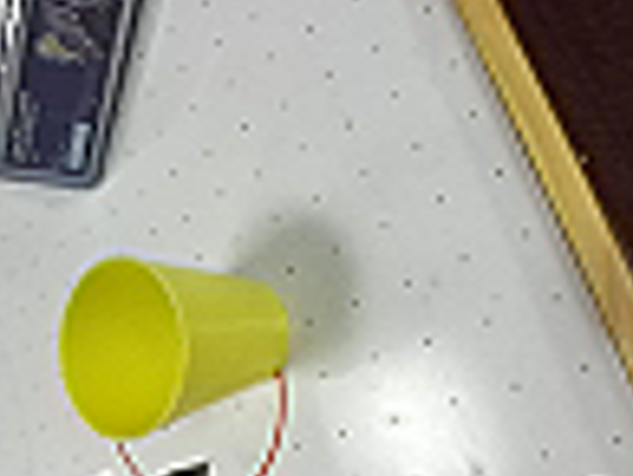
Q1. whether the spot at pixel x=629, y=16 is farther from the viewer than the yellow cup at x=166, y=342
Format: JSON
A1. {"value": true}

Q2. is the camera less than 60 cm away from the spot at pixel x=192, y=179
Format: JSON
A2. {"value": true}

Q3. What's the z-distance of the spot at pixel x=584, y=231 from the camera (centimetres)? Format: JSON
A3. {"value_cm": 19.6}

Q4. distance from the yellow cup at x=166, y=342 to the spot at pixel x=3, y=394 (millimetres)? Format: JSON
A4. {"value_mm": 189}

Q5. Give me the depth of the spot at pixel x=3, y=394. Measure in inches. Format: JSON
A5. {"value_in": 15.5}

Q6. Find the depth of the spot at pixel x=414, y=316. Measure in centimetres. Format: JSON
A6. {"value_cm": 24.4}

